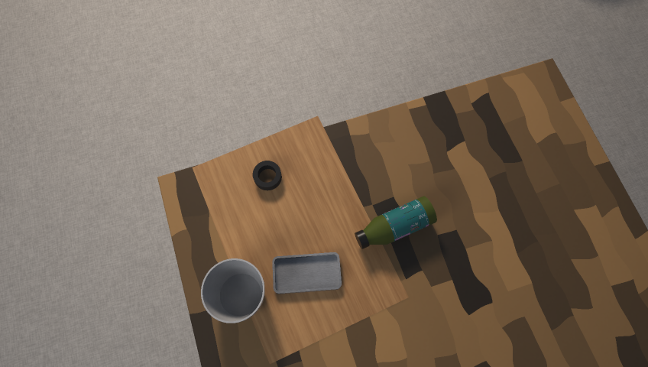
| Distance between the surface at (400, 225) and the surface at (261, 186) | 0.25 m |
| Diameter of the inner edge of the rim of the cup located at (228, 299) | 0.09 m |
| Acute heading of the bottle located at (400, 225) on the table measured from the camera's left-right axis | 24° |
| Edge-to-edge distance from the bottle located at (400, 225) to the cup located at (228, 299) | 0.17 m |
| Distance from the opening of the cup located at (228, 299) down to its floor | 0.07 m |
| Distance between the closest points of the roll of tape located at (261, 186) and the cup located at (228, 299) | 0.14 m |
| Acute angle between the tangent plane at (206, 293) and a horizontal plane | 83° |
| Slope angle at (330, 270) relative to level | 0° |
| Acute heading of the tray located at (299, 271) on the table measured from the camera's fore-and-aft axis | 86° |
